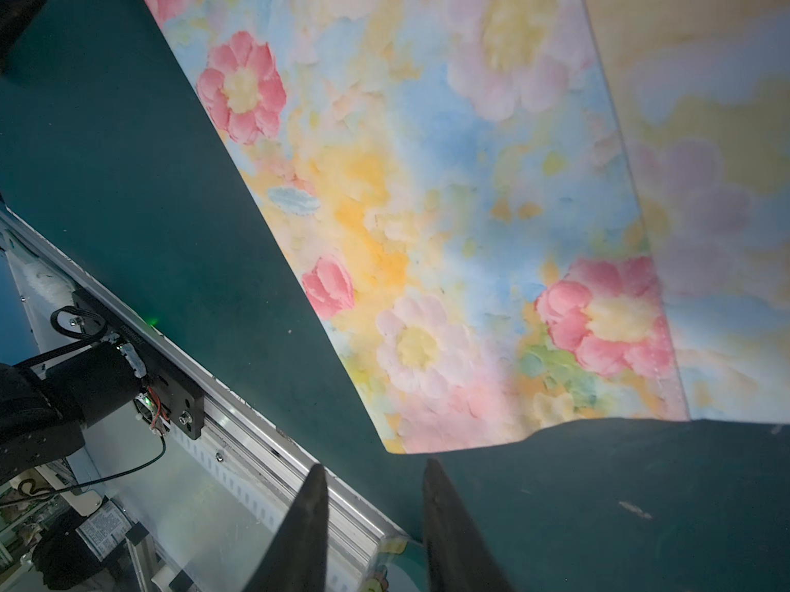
fingers-to-pastel fabric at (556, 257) vertical offset, gripper frame: 3.9 cm up
TCP to the pastel fabric along tool axis: 5.5 cm
the pastel fabric lateral offset from the gripper axis: 7.0 cm right
